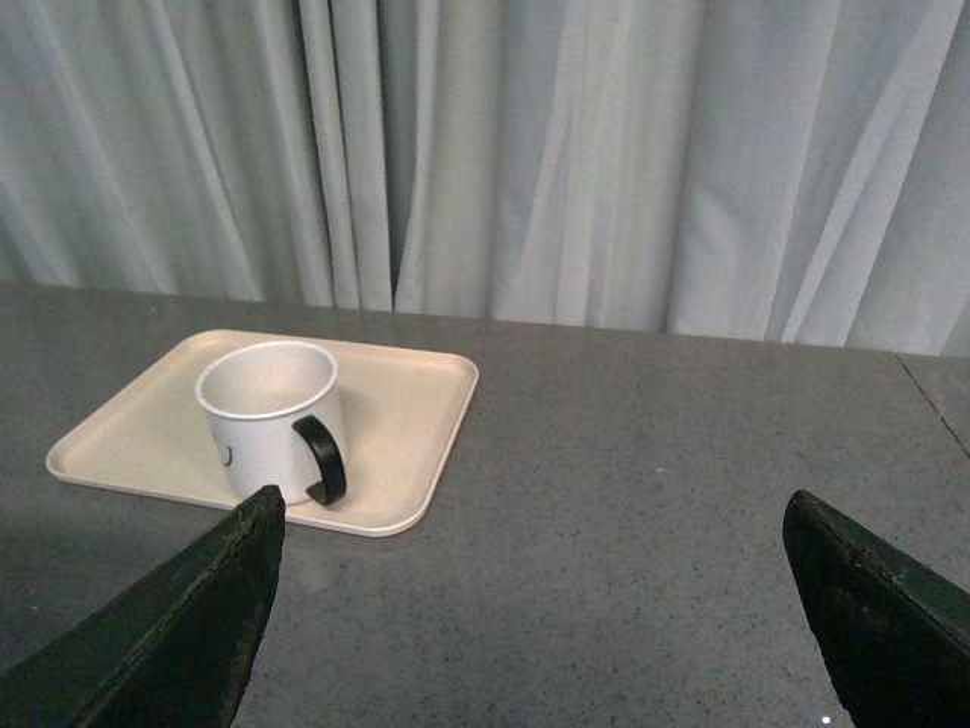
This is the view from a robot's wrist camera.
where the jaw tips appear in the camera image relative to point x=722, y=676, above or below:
Above
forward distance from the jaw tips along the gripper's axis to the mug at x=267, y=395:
312 millimeters
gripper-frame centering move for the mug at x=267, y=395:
Left: 175 millimeters / down: 176 millimeters
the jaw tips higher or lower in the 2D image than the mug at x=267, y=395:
Lower
